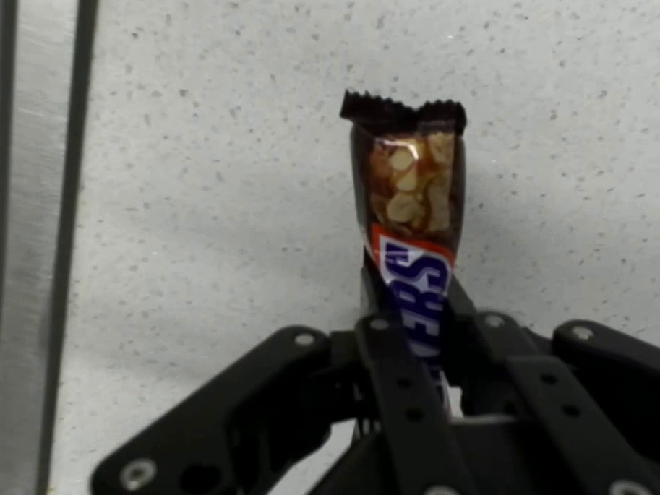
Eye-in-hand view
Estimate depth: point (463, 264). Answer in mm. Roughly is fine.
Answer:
248
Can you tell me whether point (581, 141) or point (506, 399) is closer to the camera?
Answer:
point (506, 399)
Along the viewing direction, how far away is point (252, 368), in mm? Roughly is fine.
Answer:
110
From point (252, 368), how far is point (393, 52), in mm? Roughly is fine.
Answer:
148
